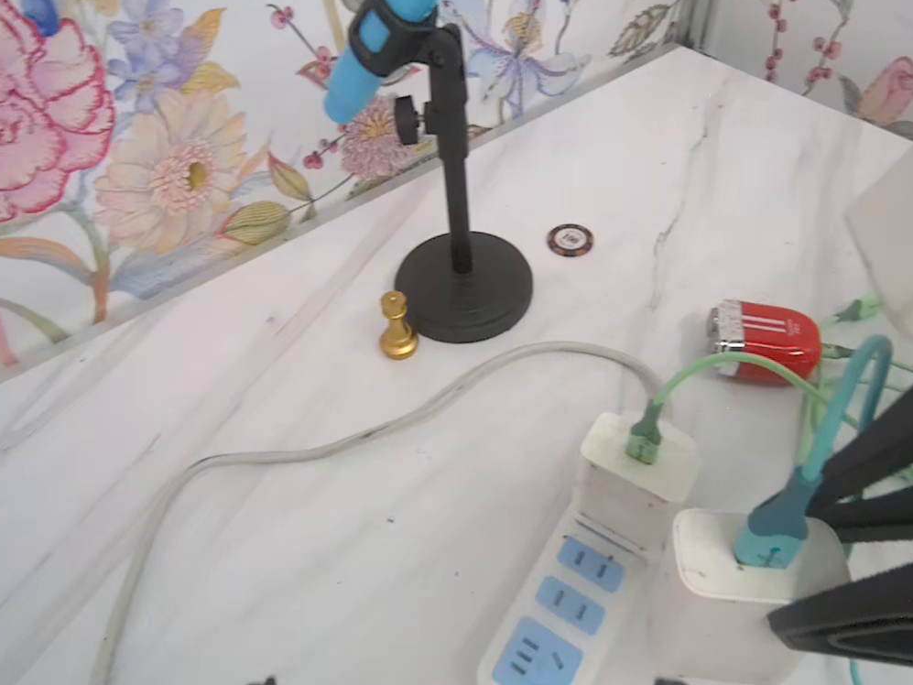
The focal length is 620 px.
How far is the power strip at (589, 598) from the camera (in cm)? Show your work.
True span ≈ 5.3 cm
Edge pixels: (530, 571), (628, 617)
Span in pixels = √((628 - 530)² + (617 - 571)²) = 108 px
Depth = focal length × true span / span in pixels = 620 × 5.3 / 108 = 30.4 cm
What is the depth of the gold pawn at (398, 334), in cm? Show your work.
True span ≈ 4.8 cm
Edge pixels: (398, 291), (398, 359)
Span in pixels = 359 - 291 = 68 px
Depth = focal length × true span / span in pixels = 620 × 4.8 / 68 = 43.8 cm
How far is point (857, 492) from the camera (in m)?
0.155
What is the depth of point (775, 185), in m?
0.574
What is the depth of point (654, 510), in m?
0.296
